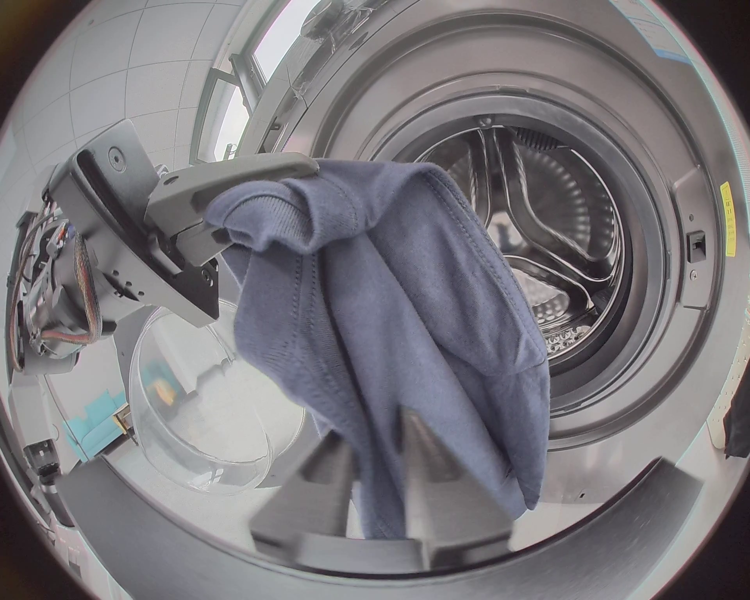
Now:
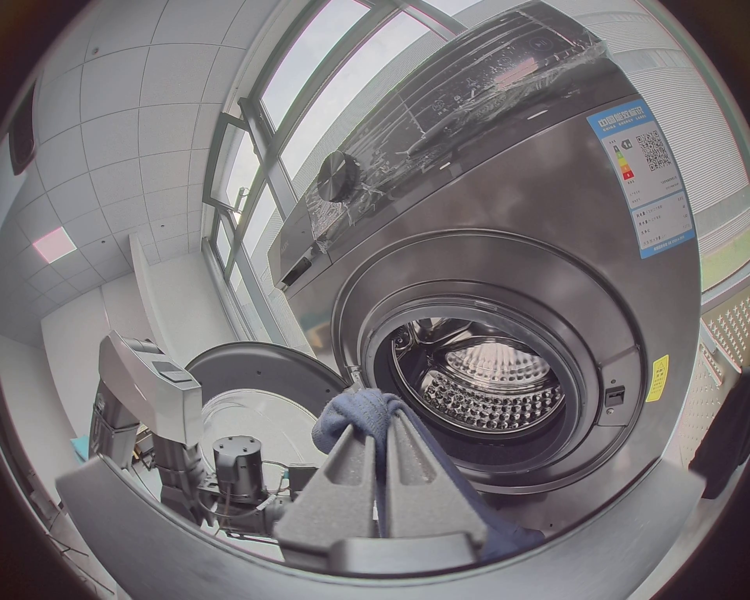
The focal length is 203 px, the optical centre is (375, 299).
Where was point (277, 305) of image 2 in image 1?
hidden
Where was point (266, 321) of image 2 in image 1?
hidden
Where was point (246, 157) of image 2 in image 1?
[235, 114]
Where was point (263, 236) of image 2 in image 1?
hidden
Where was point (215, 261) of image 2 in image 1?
hidden
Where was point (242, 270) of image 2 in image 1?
hidden
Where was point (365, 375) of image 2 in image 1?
hidden
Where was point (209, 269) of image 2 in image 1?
hidden
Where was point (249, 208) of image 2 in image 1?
hidden
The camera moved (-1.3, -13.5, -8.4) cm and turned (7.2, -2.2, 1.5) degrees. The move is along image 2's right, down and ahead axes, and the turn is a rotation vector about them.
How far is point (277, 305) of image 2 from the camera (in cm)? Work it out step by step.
Same point in image 1: hidden, so can't triangulate
Depth by eye ≈ 232.2 cm
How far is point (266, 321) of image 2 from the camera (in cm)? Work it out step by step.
Same point in image 1: hidden, so can't triangulate
Depth by eye ≈ 248.5 cm
